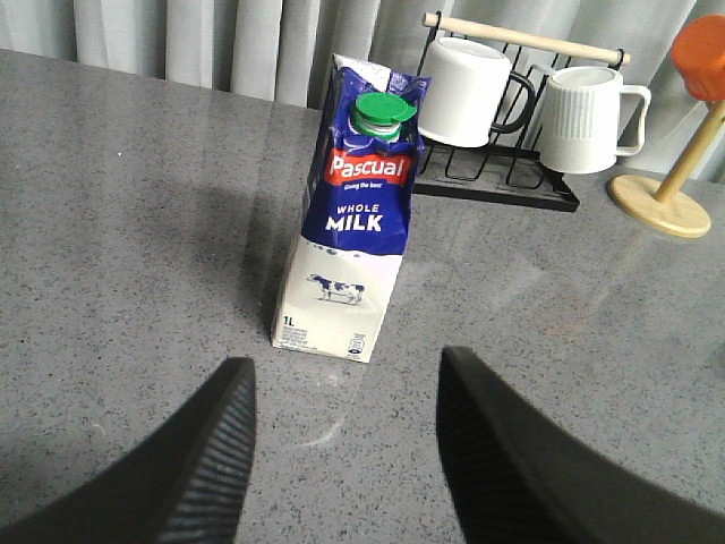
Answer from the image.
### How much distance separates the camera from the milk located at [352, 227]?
0.338 m

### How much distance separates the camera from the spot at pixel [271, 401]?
0.371 m

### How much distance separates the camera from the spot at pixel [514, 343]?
0.475 m

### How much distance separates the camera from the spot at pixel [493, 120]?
0.597 m

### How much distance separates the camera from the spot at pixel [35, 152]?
0.529 m

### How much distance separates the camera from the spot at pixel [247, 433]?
0.108 m

